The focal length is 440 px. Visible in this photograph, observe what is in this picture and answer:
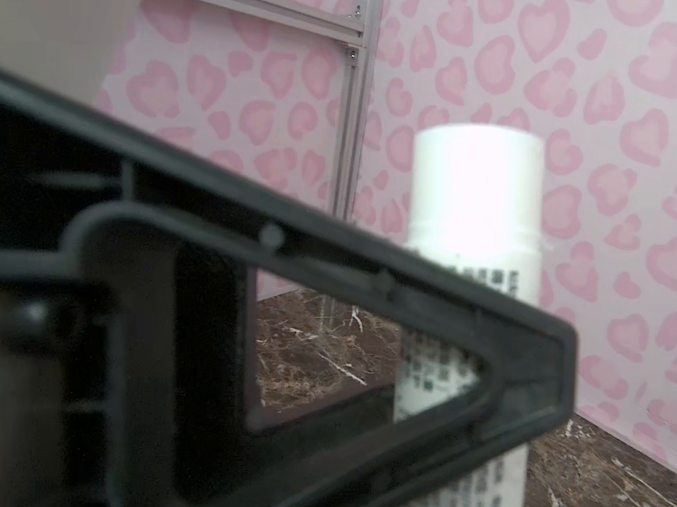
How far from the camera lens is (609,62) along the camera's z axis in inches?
20.47

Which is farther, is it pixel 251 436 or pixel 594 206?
pixel 594 206

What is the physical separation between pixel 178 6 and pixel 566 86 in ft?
1.624

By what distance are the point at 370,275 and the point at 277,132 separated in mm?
729

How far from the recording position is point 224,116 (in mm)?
698

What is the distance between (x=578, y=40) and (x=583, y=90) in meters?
0.059

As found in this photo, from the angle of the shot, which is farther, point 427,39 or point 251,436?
point 427,39

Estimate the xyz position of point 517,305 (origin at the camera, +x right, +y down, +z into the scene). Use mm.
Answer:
(26, 7, 59)

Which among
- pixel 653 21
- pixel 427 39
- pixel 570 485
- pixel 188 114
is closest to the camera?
pixel 570 485

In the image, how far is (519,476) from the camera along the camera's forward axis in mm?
67

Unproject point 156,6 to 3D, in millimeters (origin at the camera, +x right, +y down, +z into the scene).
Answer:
(-198, -266, 601)

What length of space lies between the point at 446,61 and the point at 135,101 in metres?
0.425

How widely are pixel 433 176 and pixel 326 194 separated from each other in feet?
2.633

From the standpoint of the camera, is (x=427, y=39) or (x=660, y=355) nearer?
(x=660, y=355)

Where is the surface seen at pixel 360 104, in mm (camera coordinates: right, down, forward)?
(46, -243, 810)

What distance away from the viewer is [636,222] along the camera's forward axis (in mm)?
512

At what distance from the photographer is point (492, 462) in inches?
2.58

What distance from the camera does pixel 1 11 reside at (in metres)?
0.083

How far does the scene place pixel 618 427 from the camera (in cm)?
55.4

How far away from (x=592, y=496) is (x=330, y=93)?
0.691m

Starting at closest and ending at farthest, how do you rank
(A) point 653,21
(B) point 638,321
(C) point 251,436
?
(C) point 251,436 → (A) point 653,21 → (B) point 638,321

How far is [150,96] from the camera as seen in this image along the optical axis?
2.072 ft

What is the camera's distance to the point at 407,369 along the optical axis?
0.237 feet
